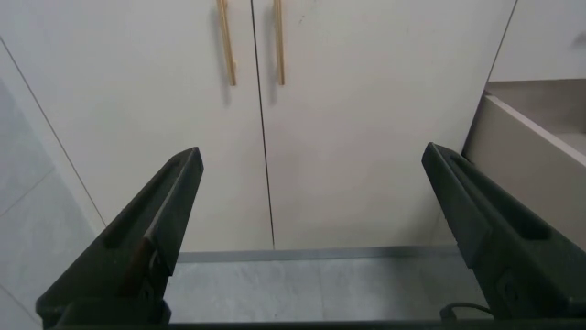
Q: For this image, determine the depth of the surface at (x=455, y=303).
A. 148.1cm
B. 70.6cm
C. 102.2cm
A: B
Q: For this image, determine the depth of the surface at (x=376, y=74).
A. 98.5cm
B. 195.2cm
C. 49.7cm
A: C
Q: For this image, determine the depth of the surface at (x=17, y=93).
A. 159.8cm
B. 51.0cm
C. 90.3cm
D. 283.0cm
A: B
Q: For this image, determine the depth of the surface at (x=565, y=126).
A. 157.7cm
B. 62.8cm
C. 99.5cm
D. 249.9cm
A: B
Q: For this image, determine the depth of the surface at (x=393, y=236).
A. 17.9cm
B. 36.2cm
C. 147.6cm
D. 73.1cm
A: D
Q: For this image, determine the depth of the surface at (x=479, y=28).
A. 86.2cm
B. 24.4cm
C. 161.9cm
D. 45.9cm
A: D
